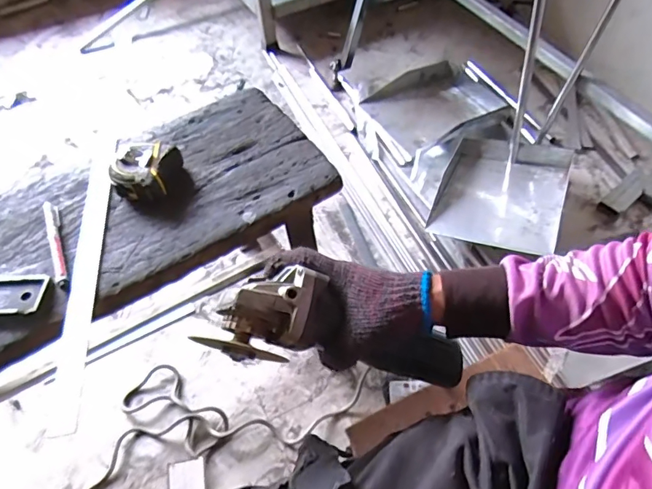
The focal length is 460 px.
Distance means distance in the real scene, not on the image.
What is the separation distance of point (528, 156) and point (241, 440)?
34.32 inches

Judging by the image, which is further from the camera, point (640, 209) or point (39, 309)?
point (640, 209)

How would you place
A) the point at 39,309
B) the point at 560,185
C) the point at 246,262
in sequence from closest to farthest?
the point at 39,309 < the point at 246,262 < the point at 560,185

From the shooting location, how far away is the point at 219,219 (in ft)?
1.820

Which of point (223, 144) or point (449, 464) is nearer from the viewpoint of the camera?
point (449, 464)

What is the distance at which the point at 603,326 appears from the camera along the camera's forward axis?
382 mm

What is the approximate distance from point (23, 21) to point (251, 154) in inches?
63.41

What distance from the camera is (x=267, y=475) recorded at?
29.43 inches

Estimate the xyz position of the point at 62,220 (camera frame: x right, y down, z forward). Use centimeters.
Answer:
(-32.3, -2.9, 55.9)

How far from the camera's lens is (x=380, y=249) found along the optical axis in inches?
39.31

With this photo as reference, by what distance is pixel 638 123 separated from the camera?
2.870 ft

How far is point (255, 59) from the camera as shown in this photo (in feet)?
4.798

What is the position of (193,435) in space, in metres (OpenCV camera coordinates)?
(-0.225, 0.325, 0.778)

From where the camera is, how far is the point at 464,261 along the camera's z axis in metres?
0.975

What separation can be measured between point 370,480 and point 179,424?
551mm

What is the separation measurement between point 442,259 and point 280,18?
98.1 cm

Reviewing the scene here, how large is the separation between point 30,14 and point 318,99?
1.219 meters

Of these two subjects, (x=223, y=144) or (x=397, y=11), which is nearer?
(x=223, y=144)

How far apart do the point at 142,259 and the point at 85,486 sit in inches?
18.51

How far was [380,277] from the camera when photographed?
43.1 centimetres

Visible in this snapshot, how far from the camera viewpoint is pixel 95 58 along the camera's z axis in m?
1.488

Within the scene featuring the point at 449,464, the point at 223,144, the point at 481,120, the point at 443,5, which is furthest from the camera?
the point at 443,5

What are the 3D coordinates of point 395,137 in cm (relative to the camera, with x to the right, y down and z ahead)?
(17.7, -27.2, 116.4)
